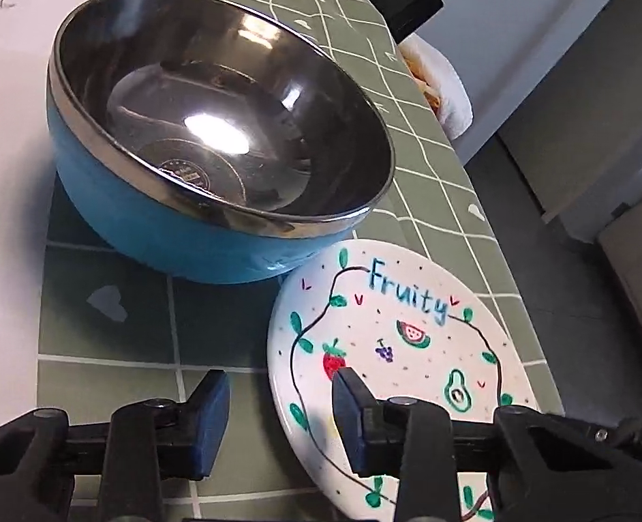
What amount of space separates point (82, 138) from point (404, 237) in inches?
7.83

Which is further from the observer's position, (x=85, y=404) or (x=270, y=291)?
(x=270, y=291)

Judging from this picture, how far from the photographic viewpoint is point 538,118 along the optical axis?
2.444m

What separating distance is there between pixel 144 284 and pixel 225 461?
7.2cm

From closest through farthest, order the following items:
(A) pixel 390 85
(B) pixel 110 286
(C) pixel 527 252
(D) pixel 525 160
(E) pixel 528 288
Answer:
(B) pixel 110 286
(A) pixel 390 85
(E) pixel 528 288
(C) pixel 527 252
(D) pixel 525 160

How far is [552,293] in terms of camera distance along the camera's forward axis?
1943 mm

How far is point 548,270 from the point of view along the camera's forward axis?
204.9 cm

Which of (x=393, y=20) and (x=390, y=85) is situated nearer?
(x=390, y=85)

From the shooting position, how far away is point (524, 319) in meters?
0.307

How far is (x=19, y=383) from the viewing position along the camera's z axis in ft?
0.442

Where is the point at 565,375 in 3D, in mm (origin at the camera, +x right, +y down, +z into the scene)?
(886, 408, 1657)

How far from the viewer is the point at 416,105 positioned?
1.368 feet

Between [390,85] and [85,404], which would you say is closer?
[85,404]

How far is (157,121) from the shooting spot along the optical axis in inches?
7.16

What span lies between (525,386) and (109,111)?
0.231m

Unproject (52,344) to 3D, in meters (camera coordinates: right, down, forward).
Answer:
(-0.087, 0.028, 0.149)

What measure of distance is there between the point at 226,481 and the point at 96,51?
0.155 metres

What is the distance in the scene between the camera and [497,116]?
4.718 feet

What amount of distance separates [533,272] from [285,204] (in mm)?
1979

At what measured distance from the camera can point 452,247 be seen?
30.8 cm

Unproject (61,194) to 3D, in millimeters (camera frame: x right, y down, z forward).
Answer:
(-103, -27, 184)

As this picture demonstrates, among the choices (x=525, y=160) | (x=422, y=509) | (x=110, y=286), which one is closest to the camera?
(x=422, y=509)
